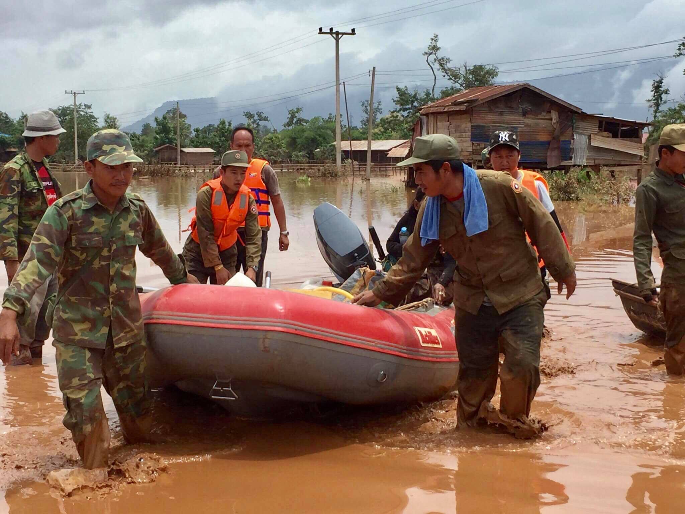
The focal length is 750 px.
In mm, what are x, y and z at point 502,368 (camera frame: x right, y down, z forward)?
(820, 573, 3850)

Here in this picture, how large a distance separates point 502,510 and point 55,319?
2.14 m

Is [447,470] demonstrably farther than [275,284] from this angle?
No

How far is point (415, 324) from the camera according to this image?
431 centimetres

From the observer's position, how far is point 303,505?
3.13 metres

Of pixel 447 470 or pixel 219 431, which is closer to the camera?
pixel 447 470

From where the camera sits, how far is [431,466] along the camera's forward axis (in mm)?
3525

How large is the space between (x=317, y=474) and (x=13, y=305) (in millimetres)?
1526

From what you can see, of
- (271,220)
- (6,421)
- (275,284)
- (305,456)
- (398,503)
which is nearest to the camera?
(398,503)

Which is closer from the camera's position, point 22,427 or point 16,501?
point 16,501

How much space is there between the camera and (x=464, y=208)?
12.3 ft

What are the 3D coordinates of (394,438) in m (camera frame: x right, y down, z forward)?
(0.27, 0.96, 3.96)

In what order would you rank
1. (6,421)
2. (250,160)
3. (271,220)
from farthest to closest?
(271,220) → (250,160) → (6,421)

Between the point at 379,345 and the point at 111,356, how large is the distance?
132 centimetres

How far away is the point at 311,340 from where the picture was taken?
3.61 meters

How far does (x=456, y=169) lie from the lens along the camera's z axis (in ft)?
12.3

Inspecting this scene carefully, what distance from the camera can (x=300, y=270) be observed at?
1030cm

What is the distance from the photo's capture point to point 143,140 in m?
63.8

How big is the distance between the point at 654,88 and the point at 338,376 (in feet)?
175

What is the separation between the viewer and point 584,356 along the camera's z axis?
5.92 metres

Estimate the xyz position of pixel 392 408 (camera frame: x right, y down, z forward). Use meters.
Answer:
(0.30, 0.90, 4.44)

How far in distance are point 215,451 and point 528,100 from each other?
22.5 metres

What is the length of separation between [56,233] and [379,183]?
33.5 meters
